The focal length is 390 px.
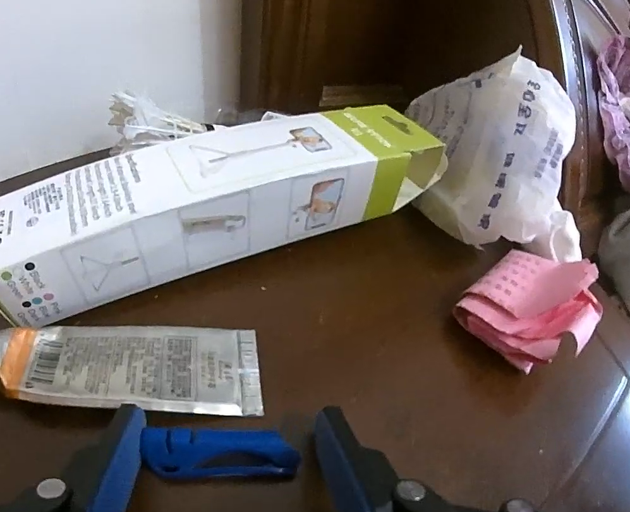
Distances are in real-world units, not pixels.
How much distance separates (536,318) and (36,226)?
8.06 inches

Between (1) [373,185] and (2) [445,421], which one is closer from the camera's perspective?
(2) [445,421]

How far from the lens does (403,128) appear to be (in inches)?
7.63

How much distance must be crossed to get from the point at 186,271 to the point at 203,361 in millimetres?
43

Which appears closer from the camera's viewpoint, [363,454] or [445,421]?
[363,454]

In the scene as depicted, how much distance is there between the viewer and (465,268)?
0.686 ft

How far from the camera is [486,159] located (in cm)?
20.1

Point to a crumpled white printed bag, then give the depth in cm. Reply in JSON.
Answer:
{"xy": [495, 160], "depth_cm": 19.6}

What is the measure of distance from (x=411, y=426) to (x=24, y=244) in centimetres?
15.7

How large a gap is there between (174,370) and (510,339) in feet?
0.453

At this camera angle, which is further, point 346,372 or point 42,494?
point 346,372

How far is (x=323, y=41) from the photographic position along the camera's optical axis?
0.275 m

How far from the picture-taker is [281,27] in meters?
0.247

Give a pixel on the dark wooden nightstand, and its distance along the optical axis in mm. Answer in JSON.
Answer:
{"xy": [401, 388], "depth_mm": 143}

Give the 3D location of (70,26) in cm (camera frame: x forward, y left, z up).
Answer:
(19.0, 14.9, 16.5)

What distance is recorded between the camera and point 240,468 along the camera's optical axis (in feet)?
0.346

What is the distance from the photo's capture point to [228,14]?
25.0cm

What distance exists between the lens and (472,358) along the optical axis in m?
0.161

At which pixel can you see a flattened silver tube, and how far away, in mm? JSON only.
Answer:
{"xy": [122, 372], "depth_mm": 117}

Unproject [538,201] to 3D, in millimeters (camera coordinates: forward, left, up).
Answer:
(176, -117, 32)
